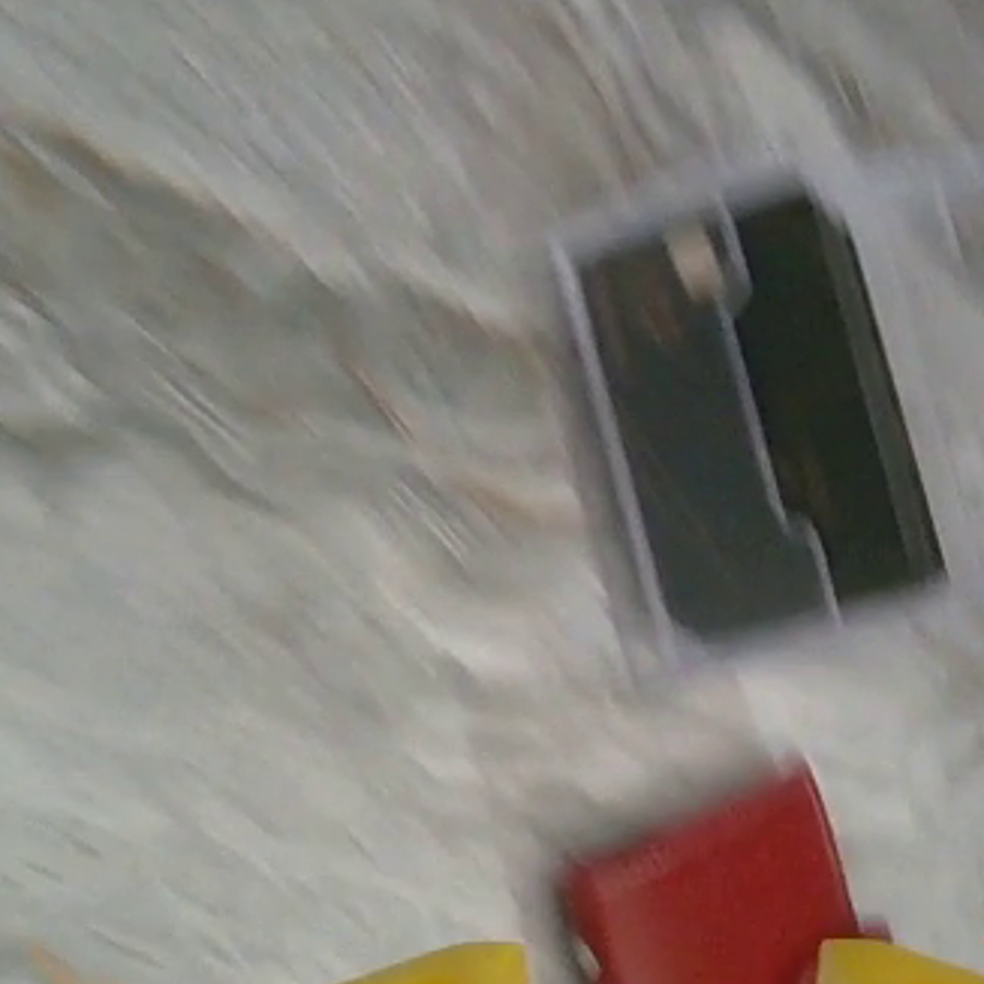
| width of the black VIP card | 6.3cm |
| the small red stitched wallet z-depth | 24.9cm |
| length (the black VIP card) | 9.0cm |
